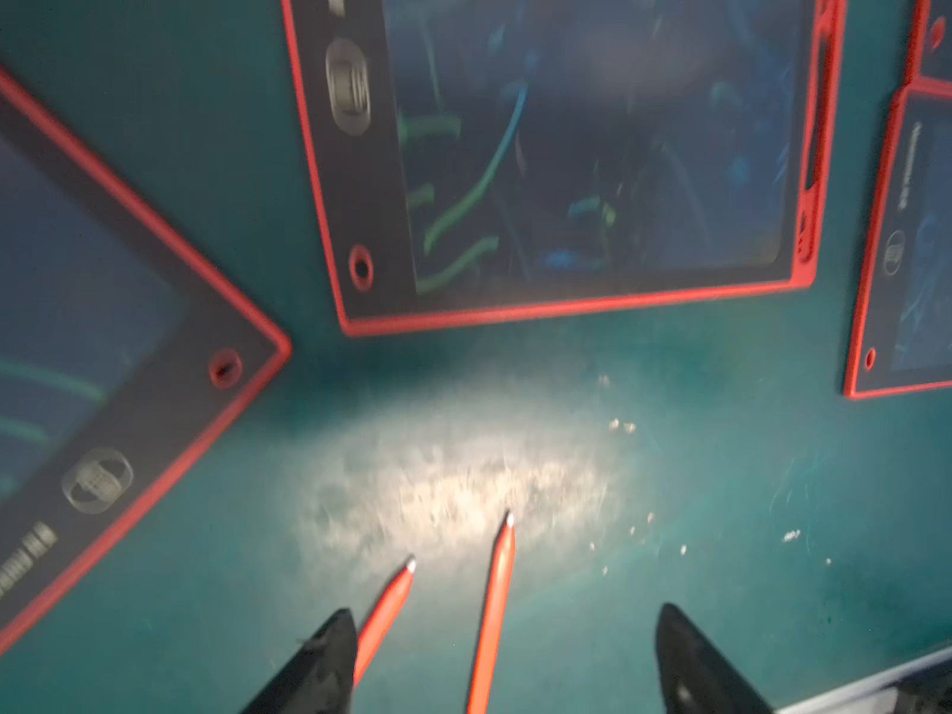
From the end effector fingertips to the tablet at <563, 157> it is 0.147 meters.
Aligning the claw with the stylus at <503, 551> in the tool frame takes 0.002 meters to the left and 0.060 meters down.
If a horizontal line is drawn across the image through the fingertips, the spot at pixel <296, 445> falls above it.
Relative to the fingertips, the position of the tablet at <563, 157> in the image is higher.
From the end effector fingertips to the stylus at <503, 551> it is 0.091 meters.
